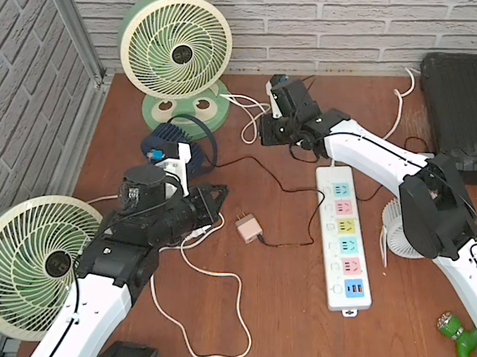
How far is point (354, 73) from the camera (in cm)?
125.4
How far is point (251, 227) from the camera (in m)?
0.926
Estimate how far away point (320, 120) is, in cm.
79.4
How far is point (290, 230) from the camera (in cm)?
94.7
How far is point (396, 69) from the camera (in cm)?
125.3
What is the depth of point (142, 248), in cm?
58.8
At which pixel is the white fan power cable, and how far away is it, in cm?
(245, 130), 110.7 cm
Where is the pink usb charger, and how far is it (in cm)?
(248, 226), 92.7 cm
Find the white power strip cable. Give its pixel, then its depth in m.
(405, 95), 1.182 m
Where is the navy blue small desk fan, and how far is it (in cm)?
(164, 138), 93.6 cm
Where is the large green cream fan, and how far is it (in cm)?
(20, 264), 72.2 cm
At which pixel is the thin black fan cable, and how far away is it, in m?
(235, 161), 1.014 m
